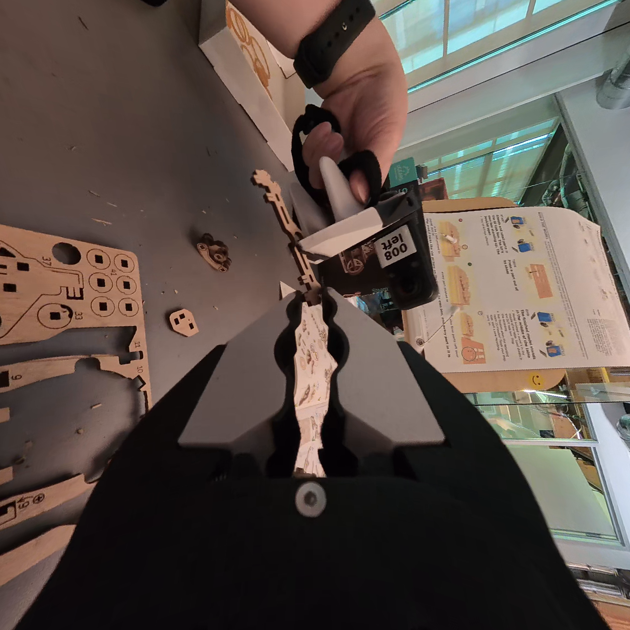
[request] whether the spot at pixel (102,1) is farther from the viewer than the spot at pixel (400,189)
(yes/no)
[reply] no
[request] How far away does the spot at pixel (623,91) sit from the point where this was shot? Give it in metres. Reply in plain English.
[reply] 2.23 meters or so.
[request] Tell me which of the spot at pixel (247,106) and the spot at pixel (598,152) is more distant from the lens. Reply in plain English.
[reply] The farther one is the spot at pixel (598,152).
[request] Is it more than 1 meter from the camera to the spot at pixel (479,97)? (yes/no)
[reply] yes
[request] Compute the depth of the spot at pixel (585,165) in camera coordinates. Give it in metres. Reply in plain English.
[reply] Around 2.38 meters.
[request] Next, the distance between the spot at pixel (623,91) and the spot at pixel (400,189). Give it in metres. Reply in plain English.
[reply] 3.52 meters
